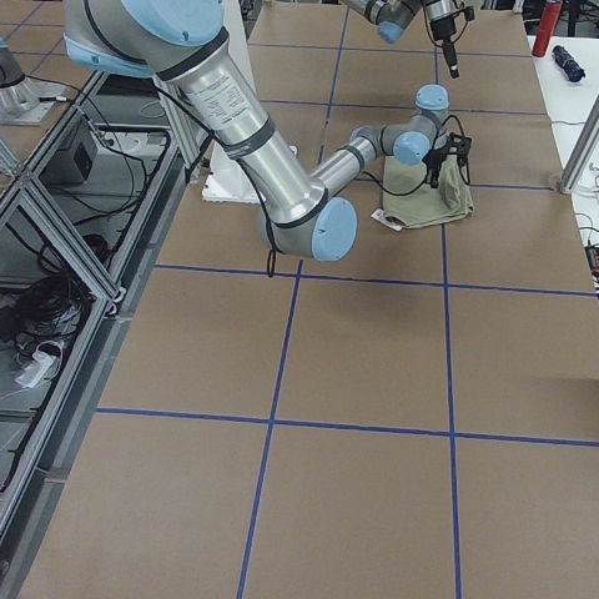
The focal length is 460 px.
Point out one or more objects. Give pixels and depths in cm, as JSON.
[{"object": "black control box", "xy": [71, 165], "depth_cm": 240.2}, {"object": "red bottle", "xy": [547, 26], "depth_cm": 199.5}, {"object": "orange black electronics board", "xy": [598, 255], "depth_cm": 137.6}, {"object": "aluminium frame rack", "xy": [59, 246], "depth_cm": 175.7}, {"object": "white power strip", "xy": [40, 363], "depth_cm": 184.9}, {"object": "dark blue folded umbrella", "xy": [573, 70], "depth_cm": 196.7}]
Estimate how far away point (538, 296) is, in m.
1.222
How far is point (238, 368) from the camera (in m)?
1.093
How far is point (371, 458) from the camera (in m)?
0.979
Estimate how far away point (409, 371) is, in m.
1.092
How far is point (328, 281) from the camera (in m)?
1.242
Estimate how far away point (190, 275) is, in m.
1.257
